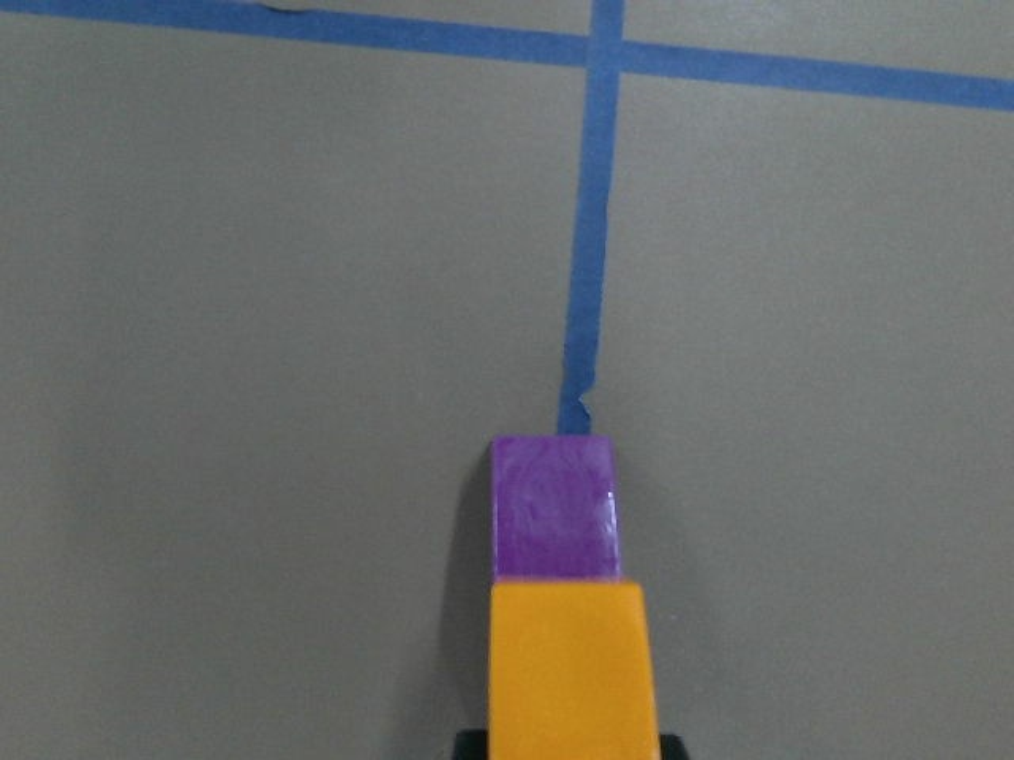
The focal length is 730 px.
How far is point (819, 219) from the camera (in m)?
0.218
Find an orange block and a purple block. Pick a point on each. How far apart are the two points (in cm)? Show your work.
Orange block: at (572, 692), depth ≈ 14.2 cm
Purple block: at (555, 482), depth ≈ 18.8 cm
Gap across the image ≈ 3.4 cm
Depth gap = 18.8 - 14.2 = 4.6 cm
Straight-line distance = √(gap across the image² + depth gap²) = √(3.4² + 4.6²) = 5.7 cm
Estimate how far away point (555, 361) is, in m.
0.211
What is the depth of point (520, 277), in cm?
21.3
